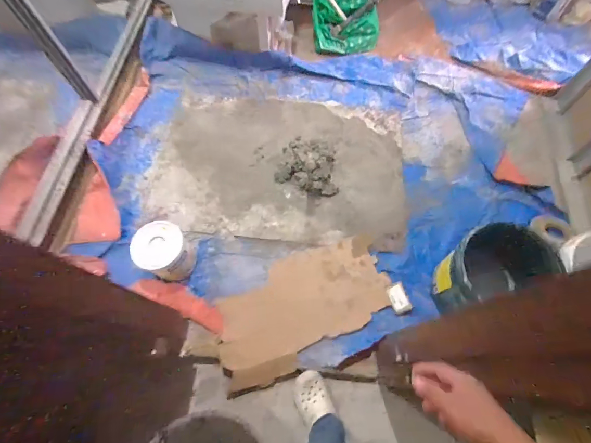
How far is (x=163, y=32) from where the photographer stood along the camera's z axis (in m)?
1.768

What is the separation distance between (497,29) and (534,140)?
2.642ft

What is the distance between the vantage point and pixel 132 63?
1711mm

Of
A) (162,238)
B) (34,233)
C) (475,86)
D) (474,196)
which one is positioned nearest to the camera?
(162,238)

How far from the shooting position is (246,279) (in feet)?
4.263

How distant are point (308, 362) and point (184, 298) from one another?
537 mm

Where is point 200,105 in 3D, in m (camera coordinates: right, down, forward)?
(-0.479, -0.586, 1.659)

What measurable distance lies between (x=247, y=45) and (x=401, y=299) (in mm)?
1526

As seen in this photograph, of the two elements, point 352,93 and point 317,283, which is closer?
point 317,283

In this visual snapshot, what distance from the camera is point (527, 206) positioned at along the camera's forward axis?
54.03 inches

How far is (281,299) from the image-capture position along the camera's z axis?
50.13 inches

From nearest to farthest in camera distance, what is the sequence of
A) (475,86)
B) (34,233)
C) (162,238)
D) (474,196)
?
(162,238) → (34,233) → (474,196) → (475,86)

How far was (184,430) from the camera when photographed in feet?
2.544

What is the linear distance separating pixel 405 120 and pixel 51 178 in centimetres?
160.6

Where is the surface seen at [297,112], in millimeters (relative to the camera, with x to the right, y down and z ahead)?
(12, -580, 1743)

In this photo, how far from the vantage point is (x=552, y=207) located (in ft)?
4.324

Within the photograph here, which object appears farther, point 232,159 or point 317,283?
point 232,159

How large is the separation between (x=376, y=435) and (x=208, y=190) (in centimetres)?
115.0

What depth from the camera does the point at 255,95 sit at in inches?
67.97

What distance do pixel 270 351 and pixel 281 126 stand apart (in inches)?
43.09

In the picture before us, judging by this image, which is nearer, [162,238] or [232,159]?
[162,238]

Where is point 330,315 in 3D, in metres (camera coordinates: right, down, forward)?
(0.131, 0.356, 1.246)

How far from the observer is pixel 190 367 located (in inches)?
46.67
